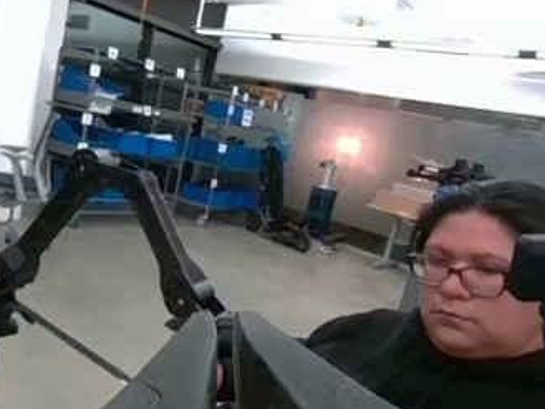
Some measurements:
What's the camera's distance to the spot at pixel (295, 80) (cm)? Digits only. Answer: 559
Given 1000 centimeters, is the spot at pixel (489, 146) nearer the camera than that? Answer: yes
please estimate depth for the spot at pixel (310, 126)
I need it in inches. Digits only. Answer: 221
